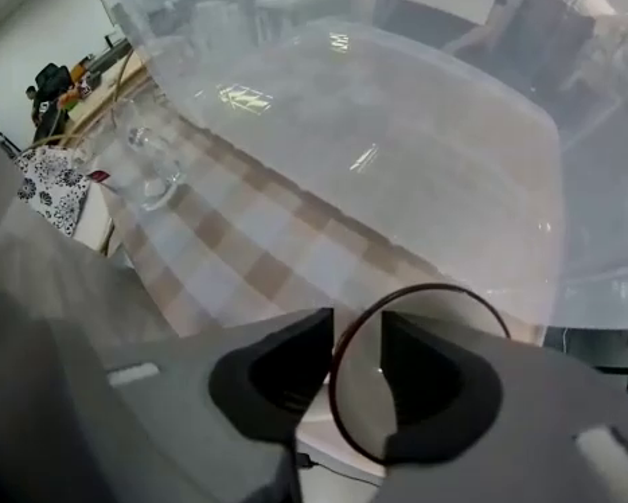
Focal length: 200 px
> How far is the checked cloth at <258, 238> located from the bin at <457, 143>?
1) 51.9cm
2) 13.1cm
3) 26.0cm
3)
> How far does the camera sit from pixel <249, 55>?
1) 16.7cm
2) 28.4cm
3) 48.2cm
2)
> The bin at <457, 143> or pixel <179, 105>: which one is nearer the camera?
1) pixel <179, 105>
2) the bin at <457, 143>
2)
> What's the z-distance of pixel <246, 233> from the camera?
1) 19.2cm
2) 9.6cm
1)
> distance from camera to the checked cloth at <258, 238>?
1) 9.6cm
2) 4.9cm
3) 18.9cm
3)
